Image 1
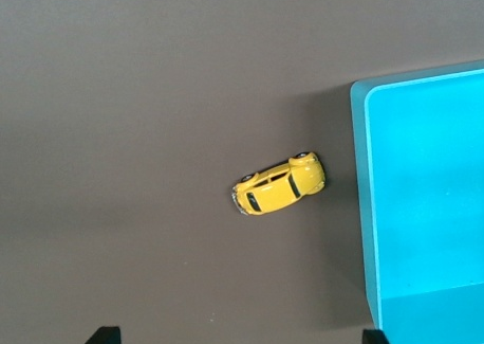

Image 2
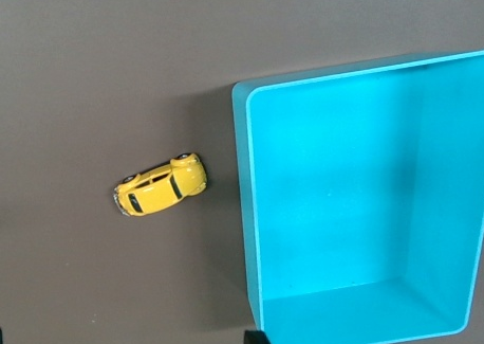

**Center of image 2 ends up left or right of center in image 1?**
right

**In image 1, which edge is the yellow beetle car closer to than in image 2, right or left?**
right

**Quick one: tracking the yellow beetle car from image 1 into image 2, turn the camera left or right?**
left

